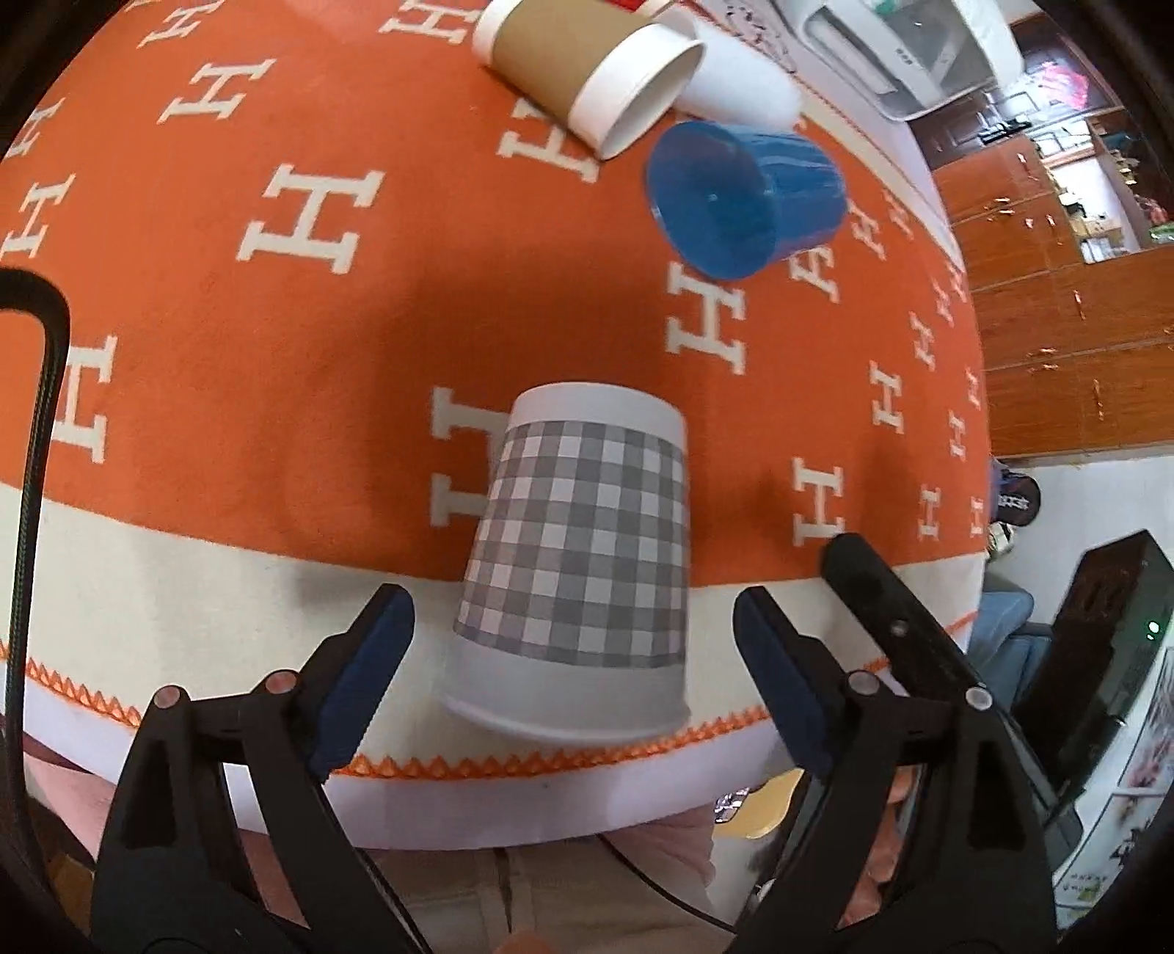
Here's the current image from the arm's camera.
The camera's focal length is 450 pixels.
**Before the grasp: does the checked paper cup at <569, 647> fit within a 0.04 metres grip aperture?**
no

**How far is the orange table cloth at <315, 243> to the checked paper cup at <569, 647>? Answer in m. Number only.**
0.153

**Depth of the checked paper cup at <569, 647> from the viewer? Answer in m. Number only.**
0.089

